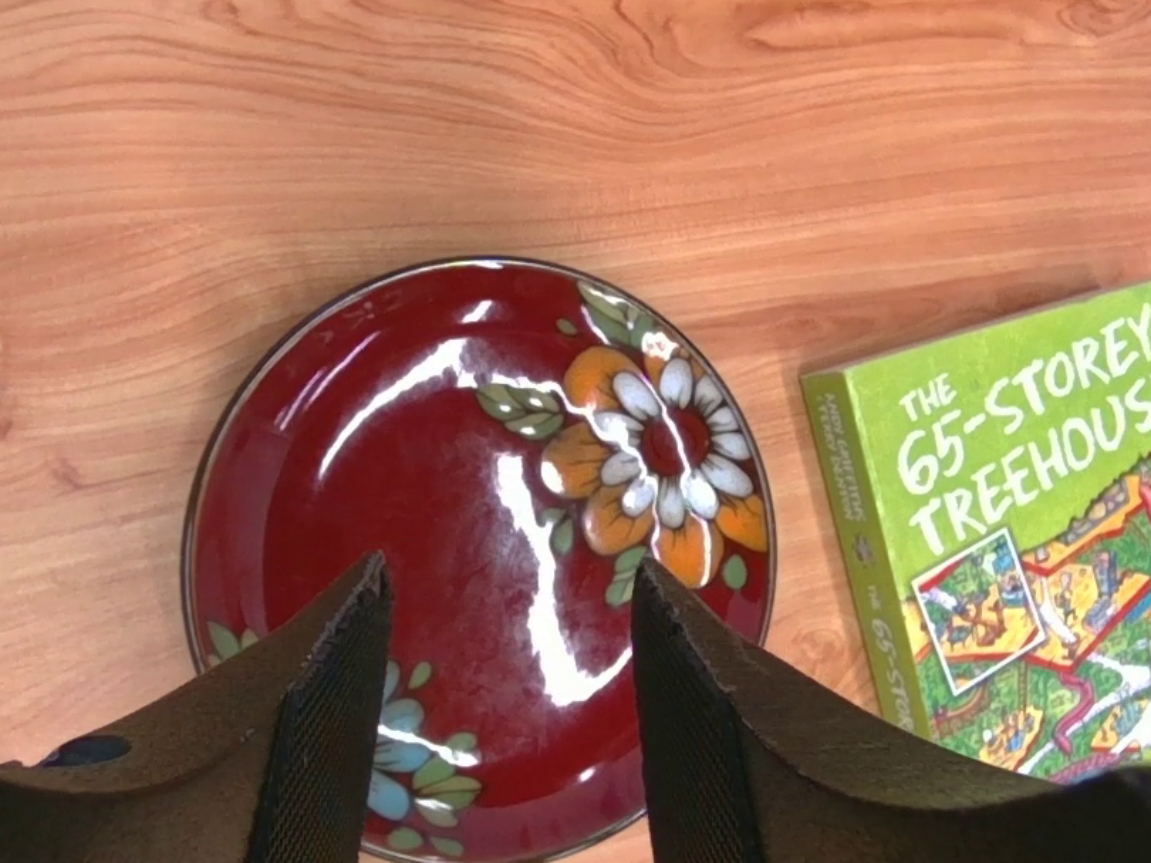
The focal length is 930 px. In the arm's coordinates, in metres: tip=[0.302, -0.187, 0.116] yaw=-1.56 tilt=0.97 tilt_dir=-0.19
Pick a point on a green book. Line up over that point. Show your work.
Green book: at (1016, 437)
Spot straight below the gripper: (404, 554)
Error right in the picture: about 0.183 m
Error up in the picture: about 0.036 m
Picture right, in the arm's axes = (cos(yaw), sin(yaw)) = (cos(-1.56), sin(-1.56)) = (0.011, -1.000)
Picture up, in the arm's axes = (-sin(yaw), cos(yaw)) = (1.000, 0.011)
Move = error right * picture right + error up * picture up = 0.183 * (0.011, -1.000) + 0.036 * (1.000, 0.011) = (0.038, -0.183) m
Goal = tip + move = (0.302, -0.187) + (0.038, -0.183) = (0.340, -0.370) m
Length of the move = sqrt(0.038^2 + (-0.183)^2) = 0.187 m
Lined up before the move (within 0.02 m)? 0.187 >= 0.02, so no
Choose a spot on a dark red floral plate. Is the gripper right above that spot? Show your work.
Dark red floral plate: at (485, 427)
Spot straight below the gripper: (404, 554)
Error right in the picture: about 0.018 m
Error up in the picture: about 0.034 m
Picture right, in the arm's axes = (cos(yaw), sin(yaw)) = (cos(-1.56), sin(-1.56)) = (0.011, -1.000)
Picture up, in the arm's axes = (-sin(yaw), cos(yaw)) = (1.000, 0.011)
Move = error right * picture right + error up * picture up = 0.018 * (0.011, -1.000) + 0.034 * (1.000, 0.011) = (0.034, -0.018) m
Goal = tip + move = (0.302, -0.187) + (0.034, -0.018) = (0.336, -0.205) m
Length of the move = sqrt(0.034^2 + (-0.018)^2) = 0.038 m
Lined up (within 0.02 m)? 0.038 >= 0.02, so no
